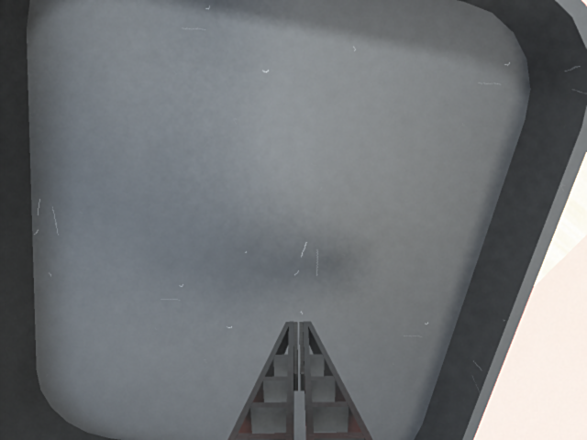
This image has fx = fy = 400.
- Please estimate the fingertips' distance from the tray at (275, 203). I need it in cm.
= 6.3
- The point at (151, 47), left of the hand or right of it?
= left
- If the hand keeps moving straight where it points, how far until the fingertips are level with the point at (72, 32), in cm?
= 4.9
- how much do i slide the jaws over and up or down so they're lined up on the point at (72, 32)
I need it in cm. Use signs: + is right and down.
= (-10.1, -12.1)
